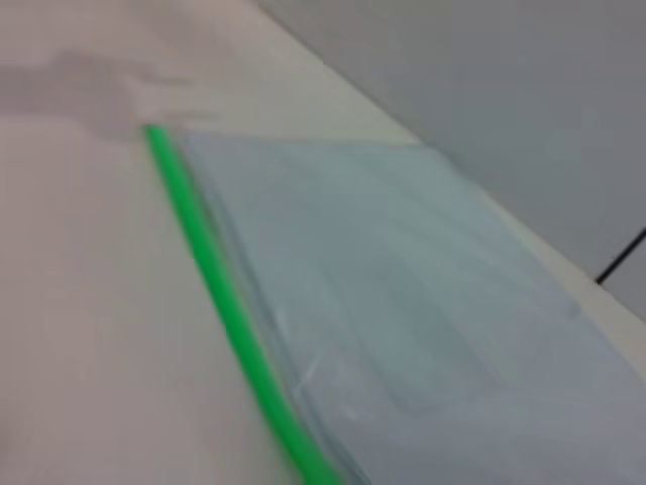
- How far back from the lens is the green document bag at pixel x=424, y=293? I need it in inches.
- approximately 14.2 inches
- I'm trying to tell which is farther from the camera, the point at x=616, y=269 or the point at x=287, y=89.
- the point at x=287, y=89
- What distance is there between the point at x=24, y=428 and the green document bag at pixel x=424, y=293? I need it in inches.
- approximately 8.6 inches
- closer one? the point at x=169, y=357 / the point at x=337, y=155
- the point at x=169, y=357
